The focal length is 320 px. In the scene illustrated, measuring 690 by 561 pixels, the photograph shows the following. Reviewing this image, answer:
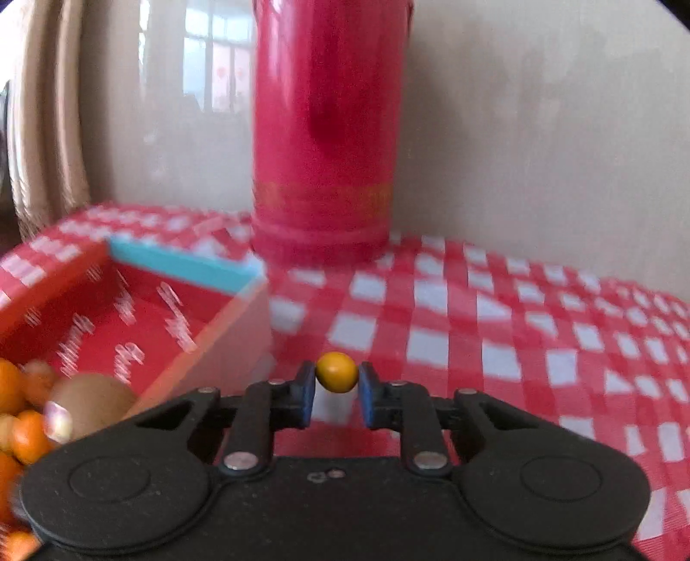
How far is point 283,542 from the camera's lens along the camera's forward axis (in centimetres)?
3.7

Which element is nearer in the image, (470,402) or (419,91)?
(470,402)

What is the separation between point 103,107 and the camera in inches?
16.76

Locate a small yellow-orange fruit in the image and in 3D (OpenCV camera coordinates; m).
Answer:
(337, 372), at (0.000, 0.031, 0.125)

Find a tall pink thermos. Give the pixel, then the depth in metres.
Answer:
(324,130), 0.232 metres

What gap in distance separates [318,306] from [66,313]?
0.212 metres

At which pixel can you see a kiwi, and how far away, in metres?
(89, 398), 0.110 metres

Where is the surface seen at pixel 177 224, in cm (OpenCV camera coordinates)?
(-21.3, -9.2, 38.6)

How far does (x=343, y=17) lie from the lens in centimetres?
17.6

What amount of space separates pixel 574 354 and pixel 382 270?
0.194m

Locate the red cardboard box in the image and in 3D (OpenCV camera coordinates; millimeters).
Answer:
(186,268), at (-104, -17, 205)

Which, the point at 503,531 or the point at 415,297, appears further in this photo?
the point at 415,297

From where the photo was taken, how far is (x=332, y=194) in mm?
267

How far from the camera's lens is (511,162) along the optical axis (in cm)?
33.0

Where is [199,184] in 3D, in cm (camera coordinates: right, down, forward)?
(-22.1, -17.4, 46.2)

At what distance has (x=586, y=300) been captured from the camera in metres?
0.282

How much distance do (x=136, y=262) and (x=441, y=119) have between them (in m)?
0.356

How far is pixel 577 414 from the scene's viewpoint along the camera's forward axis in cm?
16.1

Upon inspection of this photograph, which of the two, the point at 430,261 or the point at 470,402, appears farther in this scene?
the point at 430,261

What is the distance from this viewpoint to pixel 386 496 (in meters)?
0.047

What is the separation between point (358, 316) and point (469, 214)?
9.25 inches
